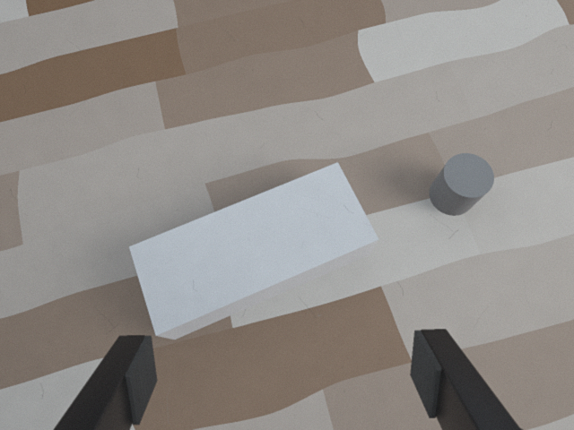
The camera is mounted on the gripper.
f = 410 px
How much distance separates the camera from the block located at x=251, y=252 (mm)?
Close to 239 millimeters.
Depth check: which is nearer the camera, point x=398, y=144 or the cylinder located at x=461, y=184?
Closer: the cylinder located at x=461, y=184
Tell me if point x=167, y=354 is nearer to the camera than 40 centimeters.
Yes
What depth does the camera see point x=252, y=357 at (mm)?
I'd say 253 millimeters.
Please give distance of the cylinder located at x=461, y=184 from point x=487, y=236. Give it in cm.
Somewhere around 4.7 centimeters.
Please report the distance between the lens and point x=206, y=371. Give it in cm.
Roughly 25.1 centimeters from the viewpoint.
